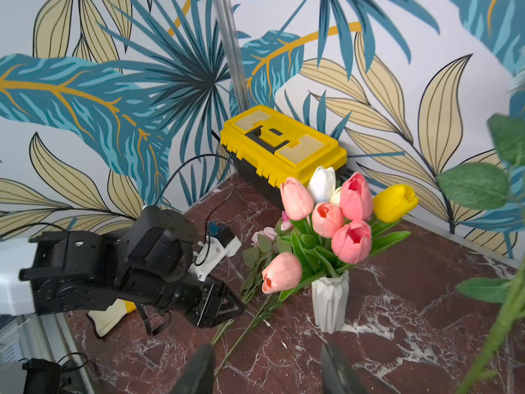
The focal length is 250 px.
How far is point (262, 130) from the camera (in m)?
0.68
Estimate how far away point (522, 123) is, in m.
0.18
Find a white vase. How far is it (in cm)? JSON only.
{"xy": [329, 288], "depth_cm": 37.7}
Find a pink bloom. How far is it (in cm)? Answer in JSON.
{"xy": [351, 242], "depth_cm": 23.0}
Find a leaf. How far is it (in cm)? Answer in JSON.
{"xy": [440, 118], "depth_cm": 49.2}
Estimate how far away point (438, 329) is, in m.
0.46
